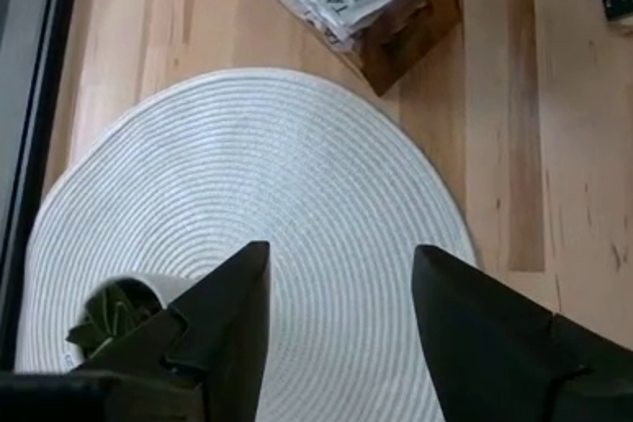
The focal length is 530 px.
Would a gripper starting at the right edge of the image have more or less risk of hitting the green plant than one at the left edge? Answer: less
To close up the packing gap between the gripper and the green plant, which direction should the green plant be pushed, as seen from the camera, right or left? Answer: right
